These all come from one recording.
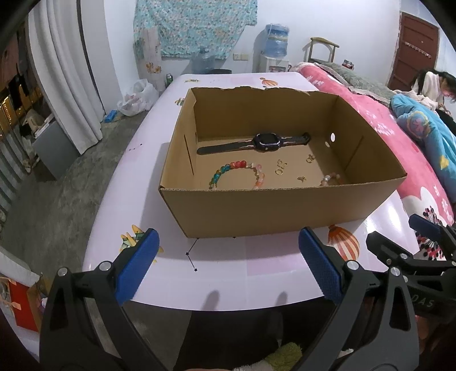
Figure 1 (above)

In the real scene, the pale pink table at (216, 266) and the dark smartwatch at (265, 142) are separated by 23.4 centimetres, point to point.
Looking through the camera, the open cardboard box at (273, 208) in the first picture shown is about 17.0 centimetres away.
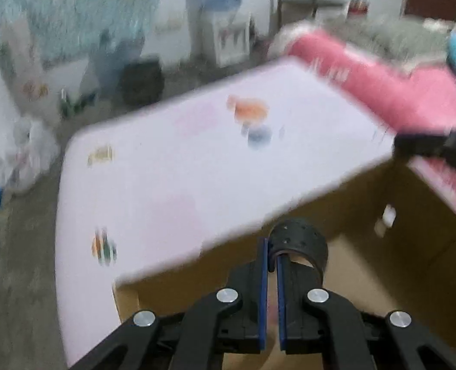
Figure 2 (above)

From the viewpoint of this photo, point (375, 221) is 31.0 centimetres away.
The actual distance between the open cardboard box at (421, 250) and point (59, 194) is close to 58.2 centimetres.
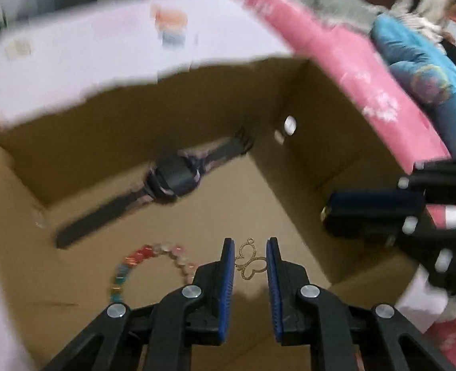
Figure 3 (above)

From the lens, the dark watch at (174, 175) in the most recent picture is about 23.0 centimetres away.
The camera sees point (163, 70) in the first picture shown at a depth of 164.7 centimetres.
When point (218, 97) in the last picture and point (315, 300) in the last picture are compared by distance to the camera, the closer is point (315, 300) in the last picture.
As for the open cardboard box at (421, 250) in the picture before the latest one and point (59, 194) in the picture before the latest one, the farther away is point (59, 194) in the picture before the latest one.
